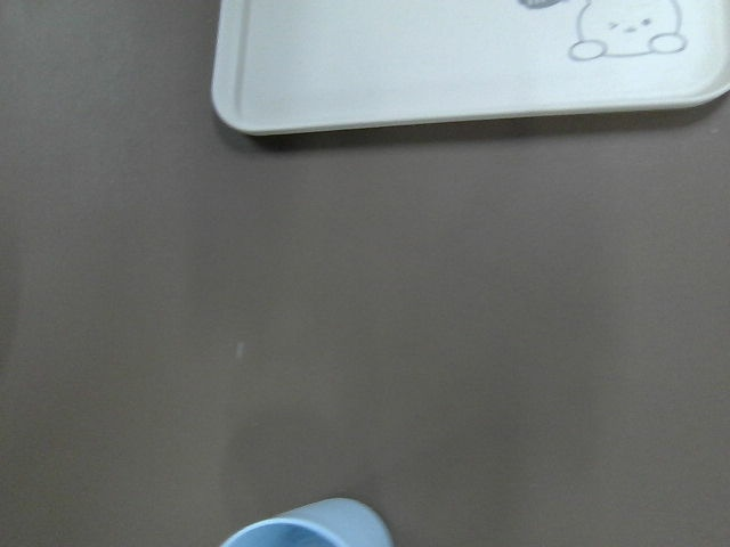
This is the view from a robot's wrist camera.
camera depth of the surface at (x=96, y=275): 35cm
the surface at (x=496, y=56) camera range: 31cm
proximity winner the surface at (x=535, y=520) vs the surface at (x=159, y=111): The surface at (x=535, y=520)
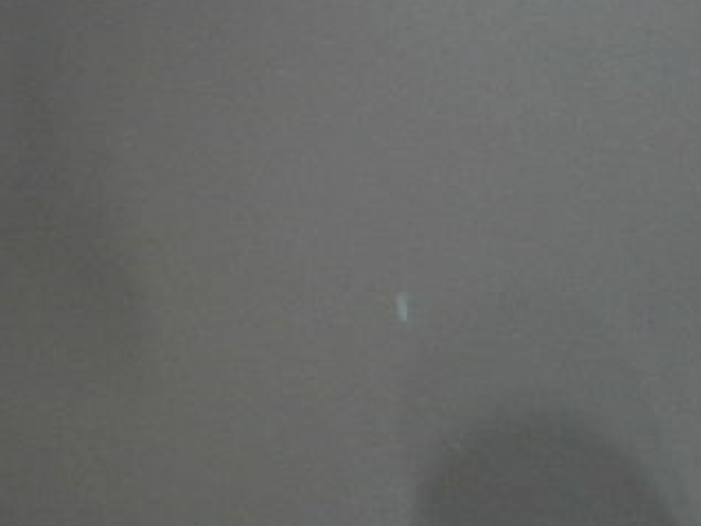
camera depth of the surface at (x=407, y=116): 31cm
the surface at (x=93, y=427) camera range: 29cm
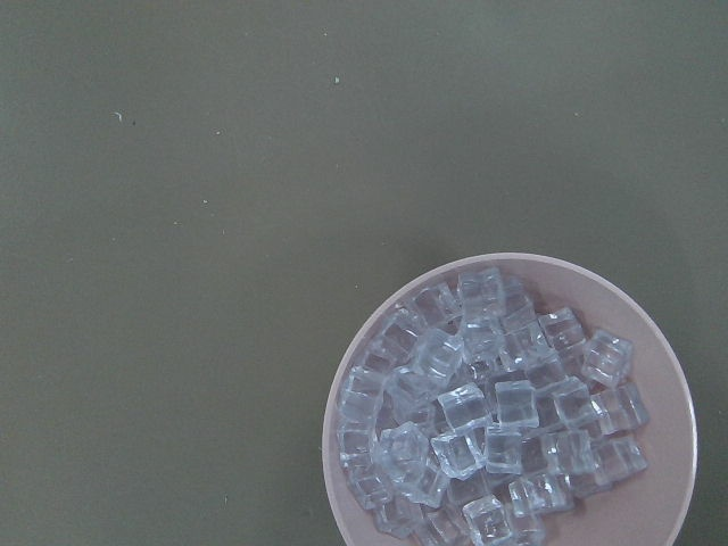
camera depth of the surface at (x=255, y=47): 38cm
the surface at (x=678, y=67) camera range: 39cm
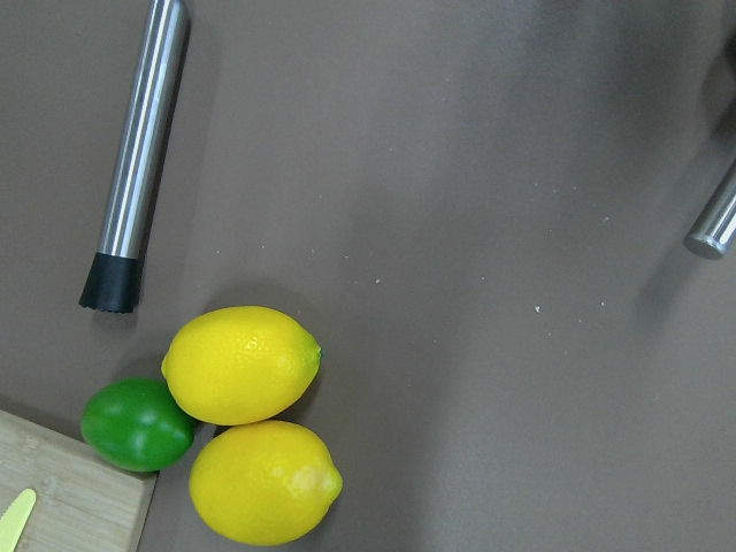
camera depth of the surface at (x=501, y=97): 32cm
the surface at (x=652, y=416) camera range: 31cm
